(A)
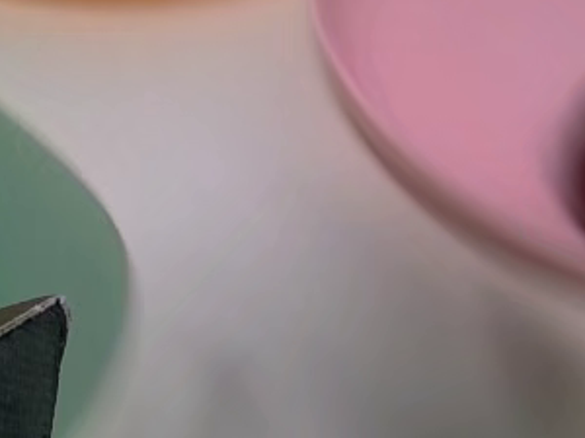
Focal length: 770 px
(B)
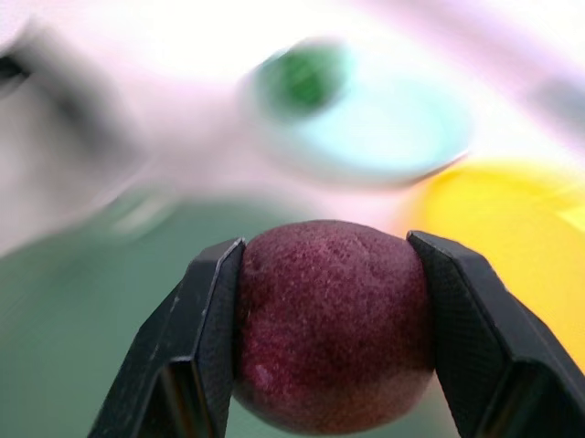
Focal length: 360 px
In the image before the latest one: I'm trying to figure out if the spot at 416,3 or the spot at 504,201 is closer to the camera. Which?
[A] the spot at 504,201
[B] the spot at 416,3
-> A
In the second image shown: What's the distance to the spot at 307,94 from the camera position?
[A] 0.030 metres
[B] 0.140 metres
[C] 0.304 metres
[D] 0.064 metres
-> C
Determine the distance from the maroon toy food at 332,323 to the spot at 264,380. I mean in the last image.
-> 0.019 metres
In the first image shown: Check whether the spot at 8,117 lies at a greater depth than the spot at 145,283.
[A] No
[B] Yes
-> B
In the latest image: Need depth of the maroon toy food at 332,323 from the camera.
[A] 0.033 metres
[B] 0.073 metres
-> B
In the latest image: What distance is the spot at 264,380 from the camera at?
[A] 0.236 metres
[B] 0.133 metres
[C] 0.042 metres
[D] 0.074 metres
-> D
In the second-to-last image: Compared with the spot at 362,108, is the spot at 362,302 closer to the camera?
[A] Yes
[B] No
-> A
